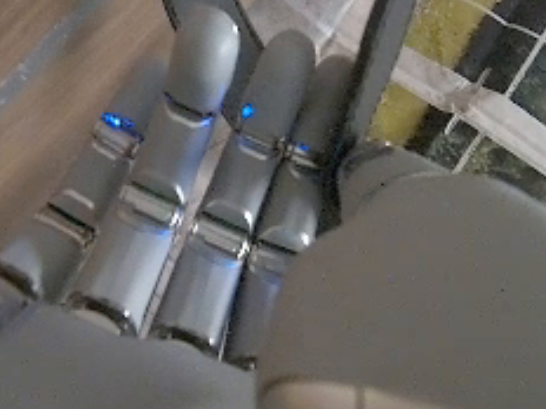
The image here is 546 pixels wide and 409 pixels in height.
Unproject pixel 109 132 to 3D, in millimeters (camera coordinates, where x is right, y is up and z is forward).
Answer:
(-38, 15, 116)

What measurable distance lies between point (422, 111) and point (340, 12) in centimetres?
13.7

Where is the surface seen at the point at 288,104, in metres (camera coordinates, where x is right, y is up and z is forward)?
(0.003, 0.022, 0.125)

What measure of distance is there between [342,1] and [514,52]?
0.186 m

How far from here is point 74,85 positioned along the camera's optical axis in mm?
303

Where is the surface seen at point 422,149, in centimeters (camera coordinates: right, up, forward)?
(15.0, 5.2, 57.4)

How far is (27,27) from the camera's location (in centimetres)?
21.9

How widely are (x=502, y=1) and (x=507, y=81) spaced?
89 mm

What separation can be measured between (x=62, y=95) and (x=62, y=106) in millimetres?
11

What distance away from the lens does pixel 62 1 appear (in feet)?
0.761

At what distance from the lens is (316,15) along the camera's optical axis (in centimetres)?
60.3

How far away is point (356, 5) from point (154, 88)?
53.5 centimetres

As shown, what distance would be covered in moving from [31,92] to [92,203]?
18.7cm

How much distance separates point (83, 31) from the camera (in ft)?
0.881

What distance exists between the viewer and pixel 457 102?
1.922ft

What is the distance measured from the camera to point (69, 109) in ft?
1.044

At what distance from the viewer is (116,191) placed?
0.357 ft

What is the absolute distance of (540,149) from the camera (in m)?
0.578
